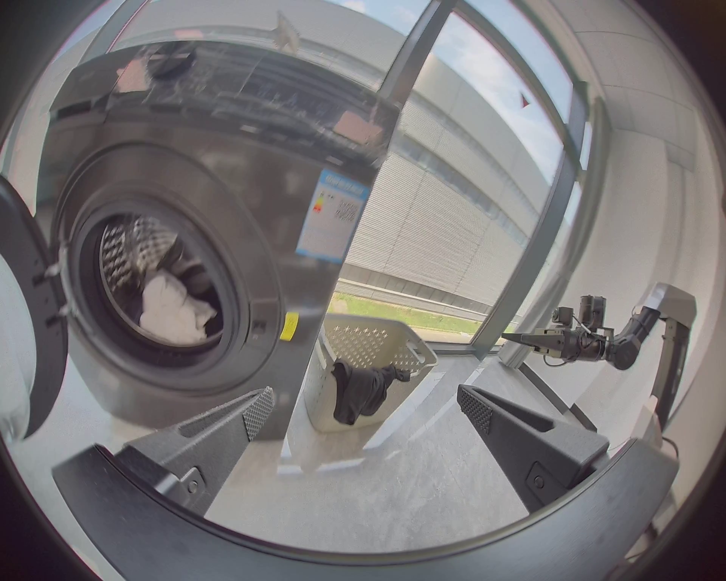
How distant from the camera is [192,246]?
20.1 cm

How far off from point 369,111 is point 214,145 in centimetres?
18.8

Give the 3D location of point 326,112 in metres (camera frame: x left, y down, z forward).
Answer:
(0.042, -0.202, 0.175)

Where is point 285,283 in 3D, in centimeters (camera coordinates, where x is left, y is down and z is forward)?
(10.9, -0.8, 26.9)

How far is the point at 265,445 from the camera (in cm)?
46.7

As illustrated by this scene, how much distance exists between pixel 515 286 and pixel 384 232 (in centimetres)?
124.4

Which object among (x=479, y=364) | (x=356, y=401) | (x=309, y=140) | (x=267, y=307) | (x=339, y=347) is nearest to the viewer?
(x=309, y=140)

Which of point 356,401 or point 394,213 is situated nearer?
point 356,401

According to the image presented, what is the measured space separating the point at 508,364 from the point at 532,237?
3.638 feet

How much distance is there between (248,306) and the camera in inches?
10.63

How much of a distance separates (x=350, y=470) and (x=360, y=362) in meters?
0.41

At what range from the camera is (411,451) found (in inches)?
24.20

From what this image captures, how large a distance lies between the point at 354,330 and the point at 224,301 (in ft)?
1.66

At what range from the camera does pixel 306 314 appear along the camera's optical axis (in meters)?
0.30

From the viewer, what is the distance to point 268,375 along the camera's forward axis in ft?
1.11

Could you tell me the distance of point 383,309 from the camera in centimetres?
105.2

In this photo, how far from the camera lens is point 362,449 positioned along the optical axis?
0.58 metres

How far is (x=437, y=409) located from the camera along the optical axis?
85.8 centimetres

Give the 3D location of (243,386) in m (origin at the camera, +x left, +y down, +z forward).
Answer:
(0.236, 0.192, 0.331)

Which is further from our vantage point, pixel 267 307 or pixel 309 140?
pixel 267 307

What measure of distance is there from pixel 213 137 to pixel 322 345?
0.49 metres

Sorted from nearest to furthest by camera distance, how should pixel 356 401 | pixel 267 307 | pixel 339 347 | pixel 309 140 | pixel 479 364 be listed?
1. pixel 309 140
2. pixel 267 307
3. pixel 356 401
4. pixel 339 347
5. pixel 479 364
